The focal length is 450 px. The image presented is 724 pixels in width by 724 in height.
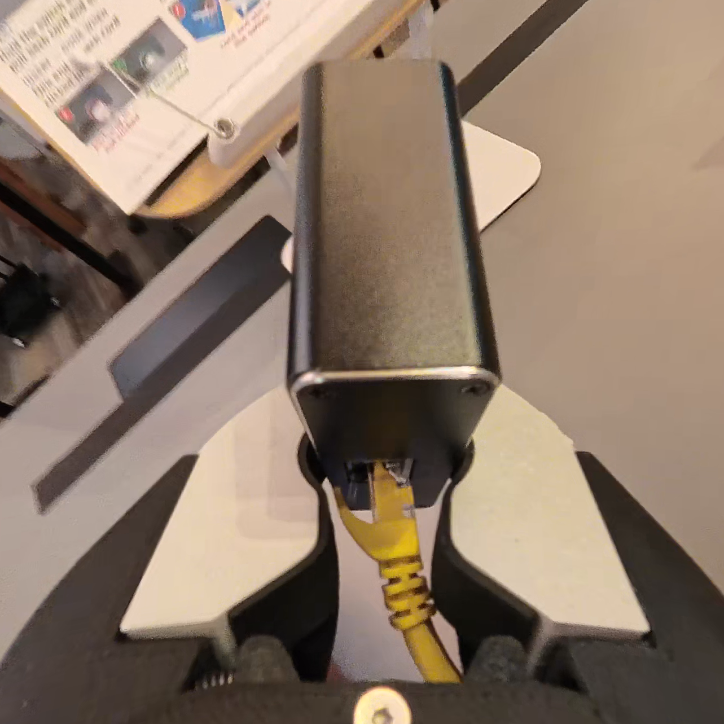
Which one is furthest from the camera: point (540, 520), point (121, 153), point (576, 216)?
point (576, 216)

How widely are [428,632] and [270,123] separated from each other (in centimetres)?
29.1

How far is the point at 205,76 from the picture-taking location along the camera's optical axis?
0.287 metres

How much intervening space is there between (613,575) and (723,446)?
0.239 metres

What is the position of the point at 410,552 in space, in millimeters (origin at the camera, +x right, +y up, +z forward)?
(10, -39, 89)

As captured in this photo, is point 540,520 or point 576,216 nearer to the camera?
point 540,520

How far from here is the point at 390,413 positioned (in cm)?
6.6

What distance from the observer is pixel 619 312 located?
304 mm

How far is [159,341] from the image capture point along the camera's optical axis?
0.522m

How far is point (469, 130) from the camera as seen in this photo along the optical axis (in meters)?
0.458

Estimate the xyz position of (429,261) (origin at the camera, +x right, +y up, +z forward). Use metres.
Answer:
(0.010, 0.014, 0.065)

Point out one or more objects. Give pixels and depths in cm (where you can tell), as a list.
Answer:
- grey tabletop (665, 332): 28.3 cm
- yellow ethernet cord (401, 566)

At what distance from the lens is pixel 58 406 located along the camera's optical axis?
1.800 ft

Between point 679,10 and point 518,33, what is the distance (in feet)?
0.488

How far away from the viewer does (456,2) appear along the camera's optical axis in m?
0.591

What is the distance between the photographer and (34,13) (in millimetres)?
282

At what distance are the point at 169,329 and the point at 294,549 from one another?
50.1cm
